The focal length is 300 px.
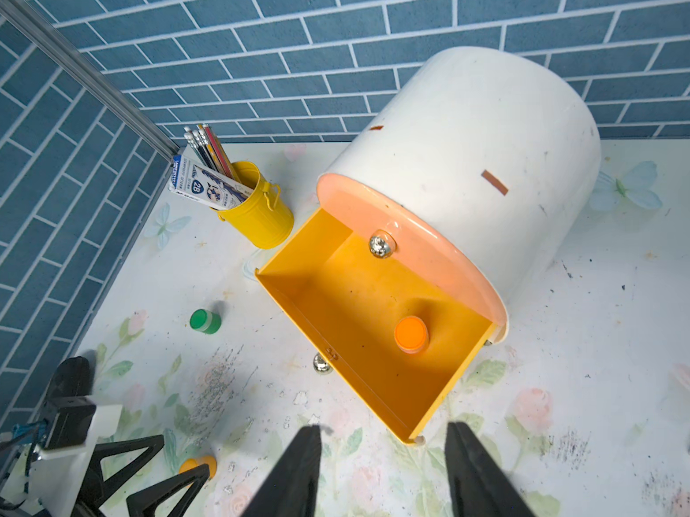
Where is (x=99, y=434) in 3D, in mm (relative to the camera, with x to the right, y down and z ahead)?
(-221, 150, 291)

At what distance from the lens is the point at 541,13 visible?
13.95 inches

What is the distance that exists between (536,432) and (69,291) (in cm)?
86.9

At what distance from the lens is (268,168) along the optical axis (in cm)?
66.3

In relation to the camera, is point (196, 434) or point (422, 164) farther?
point (196, 434)

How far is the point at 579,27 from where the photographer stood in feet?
1.159

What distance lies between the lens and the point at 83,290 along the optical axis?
69.0cm

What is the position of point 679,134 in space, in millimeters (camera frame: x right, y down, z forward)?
(538, -188, 428)

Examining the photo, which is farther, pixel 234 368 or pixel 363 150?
pixel 234 368

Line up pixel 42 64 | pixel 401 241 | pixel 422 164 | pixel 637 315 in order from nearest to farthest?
pixel 422 164 < pixel 401 241 < pixel 637 315 < pixel 42 64

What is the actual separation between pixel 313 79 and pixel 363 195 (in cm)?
39.6

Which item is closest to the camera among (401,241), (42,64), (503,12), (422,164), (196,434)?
(422,164)

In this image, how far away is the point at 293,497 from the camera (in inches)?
2.67

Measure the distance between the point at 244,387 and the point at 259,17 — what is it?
1.711ft

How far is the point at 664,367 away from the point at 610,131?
358 millimetres

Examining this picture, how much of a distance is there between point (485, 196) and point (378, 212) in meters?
0.080

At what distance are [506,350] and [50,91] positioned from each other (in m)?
0.893

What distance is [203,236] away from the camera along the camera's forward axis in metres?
0.636

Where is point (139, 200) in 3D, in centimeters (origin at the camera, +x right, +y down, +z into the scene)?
(-49.0, -13.0, 77.9)

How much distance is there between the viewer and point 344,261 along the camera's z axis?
0.388 m

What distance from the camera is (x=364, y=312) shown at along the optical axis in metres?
0.353

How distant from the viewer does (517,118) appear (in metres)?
0.221

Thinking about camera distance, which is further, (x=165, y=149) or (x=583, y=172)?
(x=165, y=149)
